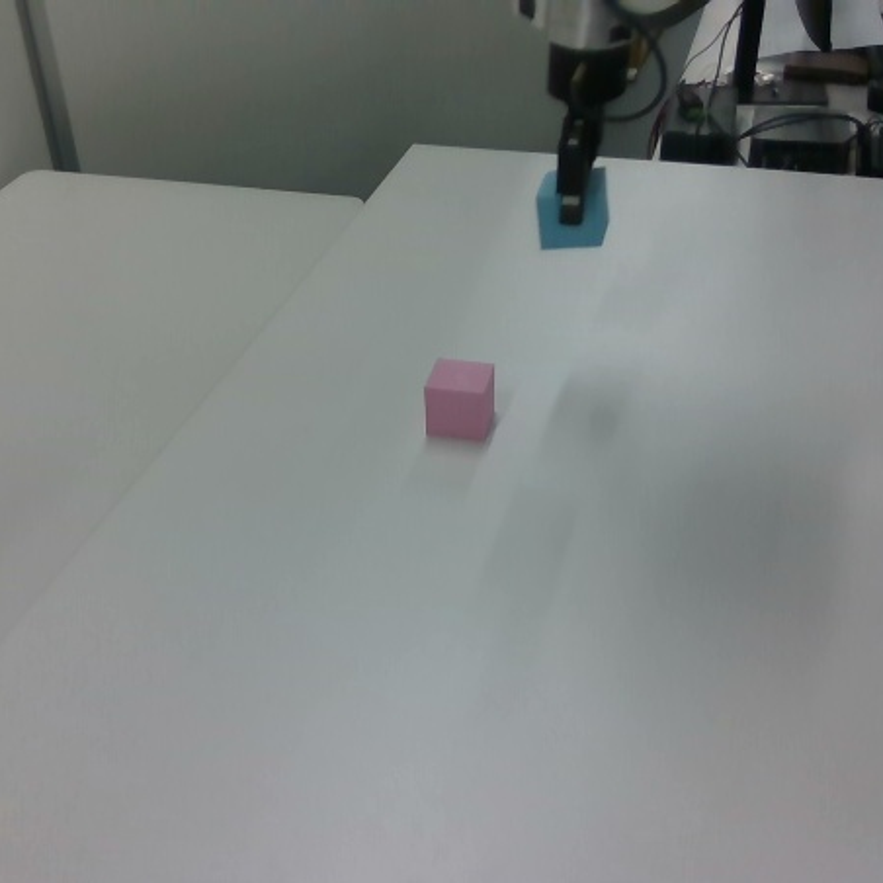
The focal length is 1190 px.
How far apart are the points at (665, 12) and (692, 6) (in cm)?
2.1
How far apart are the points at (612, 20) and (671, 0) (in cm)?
13.6
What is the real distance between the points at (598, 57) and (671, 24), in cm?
14.4
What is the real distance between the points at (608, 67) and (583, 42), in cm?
3.8
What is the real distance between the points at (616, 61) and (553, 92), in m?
0.07
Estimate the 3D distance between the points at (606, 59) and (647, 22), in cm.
13.6
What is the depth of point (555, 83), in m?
1.13
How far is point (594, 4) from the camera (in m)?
1.06
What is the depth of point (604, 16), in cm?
106.2
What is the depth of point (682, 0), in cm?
93.3
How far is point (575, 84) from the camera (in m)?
1.11
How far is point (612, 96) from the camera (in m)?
1.12
